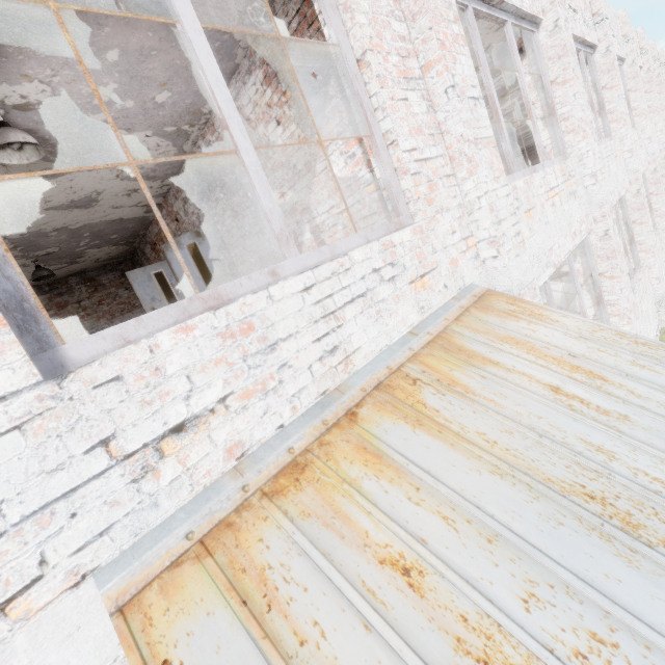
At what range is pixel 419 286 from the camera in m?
2.58

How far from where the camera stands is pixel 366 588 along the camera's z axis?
45.4 inches

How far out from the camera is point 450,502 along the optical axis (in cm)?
140

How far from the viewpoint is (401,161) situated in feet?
8.70

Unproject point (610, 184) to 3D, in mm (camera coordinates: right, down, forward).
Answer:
(6110, -3255, 7309)

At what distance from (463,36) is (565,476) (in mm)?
3723

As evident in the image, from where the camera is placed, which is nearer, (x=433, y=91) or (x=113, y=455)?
(x=113, y=455)

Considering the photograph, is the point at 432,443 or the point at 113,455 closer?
the point at 113,455

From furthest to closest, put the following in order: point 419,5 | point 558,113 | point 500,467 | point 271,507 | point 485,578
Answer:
1. point 558,113
2. point 419,5
3. point 500,467
4. point 271,507
5. point 485,578

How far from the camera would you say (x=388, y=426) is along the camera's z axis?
173cm

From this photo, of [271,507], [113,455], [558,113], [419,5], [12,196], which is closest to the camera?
[113,455]

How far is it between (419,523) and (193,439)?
100 cm

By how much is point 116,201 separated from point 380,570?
7.14 metres

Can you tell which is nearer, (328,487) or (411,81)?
(328,487)

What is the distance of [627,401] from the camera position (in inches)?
73.1

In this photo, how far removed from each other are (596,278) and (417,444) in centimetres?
676

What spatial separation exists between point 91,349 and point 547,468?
2.05 metres

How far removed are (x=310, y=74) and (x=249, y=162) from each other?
219cm

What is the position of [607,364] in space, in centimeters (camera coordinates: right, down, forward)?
(175, 20, 212)

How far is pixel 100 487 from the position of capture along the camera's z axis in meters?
1.23

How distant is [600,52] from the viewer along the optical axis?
816cm

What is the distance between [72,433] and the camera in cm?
120

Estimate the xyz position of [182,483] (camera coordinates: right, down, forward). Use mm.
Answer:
(-634, 638, 1403)
